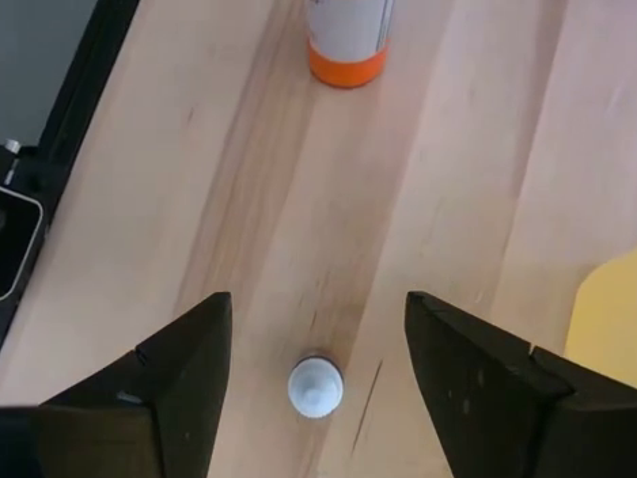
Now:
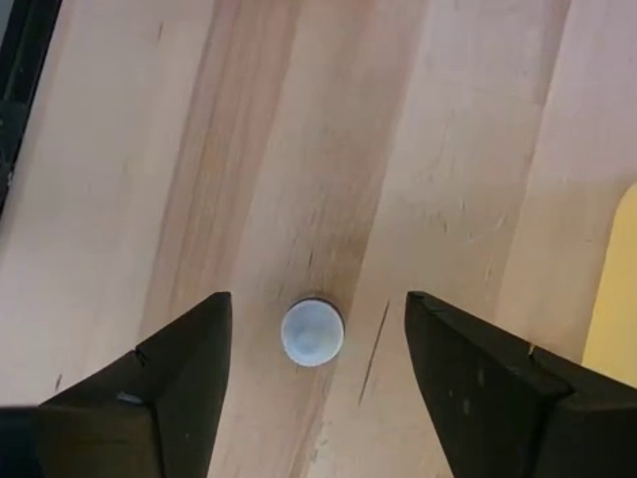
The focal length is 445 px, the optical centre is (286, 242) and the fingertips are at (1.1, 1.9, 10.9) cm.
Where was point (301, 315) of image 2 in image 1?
[305, 371]
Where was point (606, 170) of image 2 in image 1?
[569, 258]
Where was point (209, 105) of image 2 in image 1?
[231, 181]
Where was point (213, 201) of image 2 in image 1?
[229, 265]
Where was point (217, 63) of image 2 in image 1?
[240, 145]
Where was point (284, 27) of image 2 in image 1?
[300, 119]
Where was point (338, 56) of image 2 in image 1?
[346, 145]
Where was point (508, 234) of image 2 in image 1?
[486, 309]
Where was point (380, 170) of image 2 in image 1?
[378, 245]
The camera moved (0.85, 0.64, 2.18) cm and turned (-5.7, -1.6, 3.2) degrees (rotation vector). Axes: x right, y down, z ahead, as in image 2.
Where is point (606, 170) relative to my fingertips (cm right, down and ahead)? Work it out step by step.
In image 1: (569, 258)
Lens distortion: small
Without the rotation = (569, 258) rotated by (5.7, 1.6, -3.2) degrees = (587, 197)
Shift in y = 197 − 170 = 27 px
Pixels from centre = 197 − 242 = -45 px
Depth = (focal length × move down − pixels from centre × move ahead) ÷ shift = (445 × 0.64 − (-45) × 2.18) ÷ 27 = (284.8 − (-98.1)) ÷ 27 = 382.9 ÷ 27 = 14.2 cm
Right of the camera ≈ 10.4 cm
Down from the camera ≈ -2.3 cm
From the fingertips = (right, down, depth) − fingertips = (10.4, -2.3, 14.2) − (1.1, 1.9, 10.9) = (9.3, -4.2, 3.3) cm
Between the fingers? no
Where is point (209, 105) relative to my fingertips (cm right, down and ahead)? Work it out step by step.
In image 1: (231, 181)
Lens distortion: small
Without the rotation = (231, 181) rotated by (5.7, 1.6, -3.2) degrees = (238, 138)
Shift in y = 138 − 105 = 33 px
Pixels from centre = 138 − 242 = -104 px
Depth = (focal length × move down − pixels from centre × move ahead) ÷ shift = (445 × 0.64 − (-104) × 2.18) ÷ 33 = (284.8 − (-226.72)) ÷ 33 = 511.52 ÷ 33 = 15.5 cm
Right of the camera = (x − centre x) × depth ÷ focal length = (209 − 286) × 15.5 ÷ 445 = -2.7 cm
Down from the camera = (y − centre y) × depth ÷ focal length = (105 − 242) × 15.5 ÷ 445 = -4.8 cm
From the fingertips = (right, down, depth) − fingertips = (-2.7, -4.8, 15.5) − (1.1, 1.9, 10.9) = (-3.8, -6.7, 4.6) cm
Between the fingers? no
